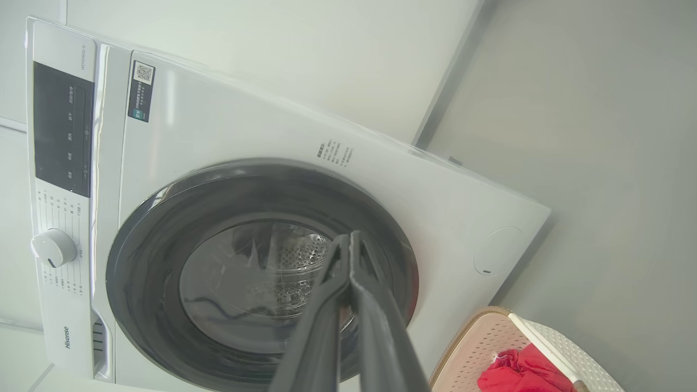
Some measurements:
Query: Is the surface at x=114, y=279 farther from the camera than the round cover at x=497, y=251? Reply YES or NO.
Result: NO
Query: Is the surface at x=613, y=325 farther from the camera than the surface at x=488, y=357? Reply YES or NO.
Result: NO
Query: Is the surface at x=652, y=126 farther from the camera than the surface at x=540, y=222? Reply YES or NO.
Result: NO
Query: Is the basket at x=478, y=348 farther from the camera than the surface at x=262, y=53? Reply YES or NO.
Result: NO
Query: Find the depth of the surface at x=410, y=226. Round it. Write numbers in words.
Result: forty-six centimetres
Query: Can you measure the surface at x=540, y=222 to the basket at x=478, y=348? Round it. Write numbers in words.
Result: twenty-seven centimetres
